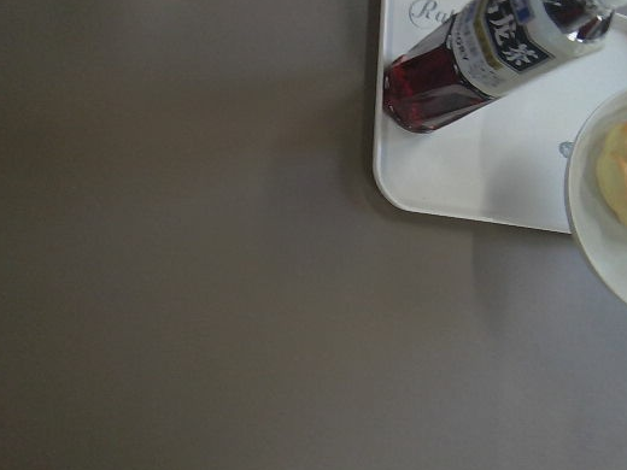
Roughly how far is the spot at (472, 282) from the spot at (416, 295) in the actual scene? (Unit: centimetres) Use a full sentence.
Going straight from the spot at (472, 282) to the spot at (416, 295) covers 5.0 cm.
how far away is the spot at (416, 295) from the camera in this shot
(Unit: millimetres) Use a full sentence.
From the lens, the spot at (416, 295) is about 432 mm away.
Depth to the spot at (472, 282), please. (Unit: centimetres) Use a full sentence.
From where the picture was taken, the spot at (472, 282) is about 44.7 cm away.
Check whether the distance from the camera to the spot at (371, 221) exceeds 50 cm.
no
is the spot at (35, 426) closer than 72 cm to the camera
yes
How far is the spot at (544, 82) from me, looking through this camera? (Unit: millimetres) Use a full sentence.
Measured from the camera, the spot at (544, 82) is 489 mm away.
